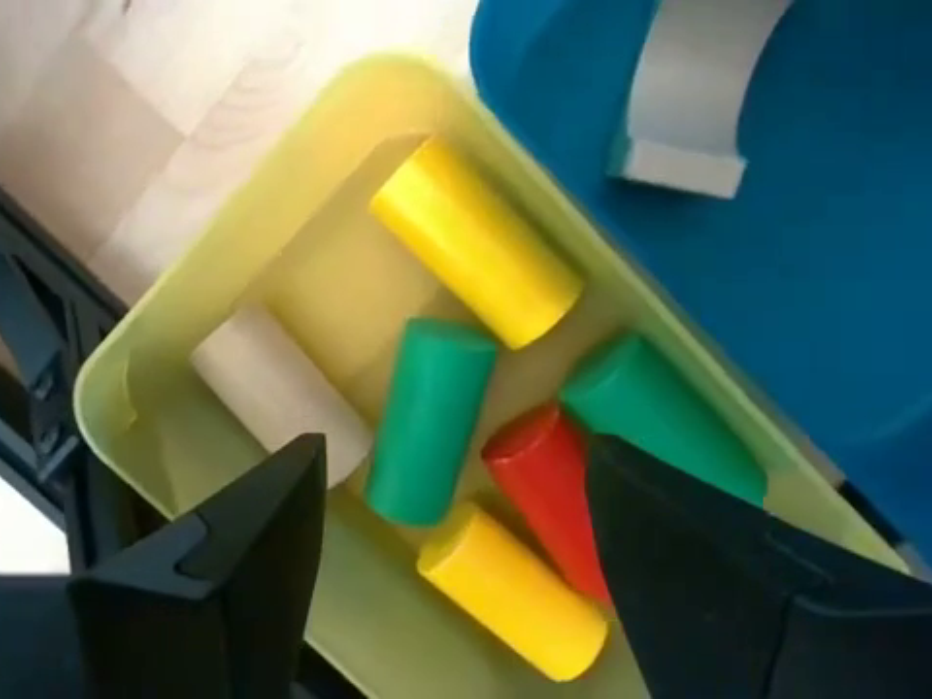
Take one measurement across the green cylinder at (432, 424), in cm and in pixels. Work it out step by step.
Actual span ≈ 2.8 cm
Edges: (384, 410), (470, 435)
Apparent span = sqrt((470 - 384)^2 + (435 - 410)^2) = 90 px
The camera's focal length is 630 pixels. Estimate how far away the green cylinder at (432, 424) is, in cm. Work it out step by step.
Depth = focal length * actual span / apparent span = 630 * 2.8 / 90 = 19.6 cm
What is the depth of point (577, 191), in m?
0.19
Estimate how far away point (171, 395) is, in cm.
19.7
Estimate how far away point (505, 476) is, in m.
0.20
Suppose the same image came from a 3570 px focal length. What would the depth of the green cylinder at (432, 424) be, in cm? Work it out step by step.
Depth = focal length * actual span / apparent span = 3570 * 2.8 / 90 = 111.1 cm
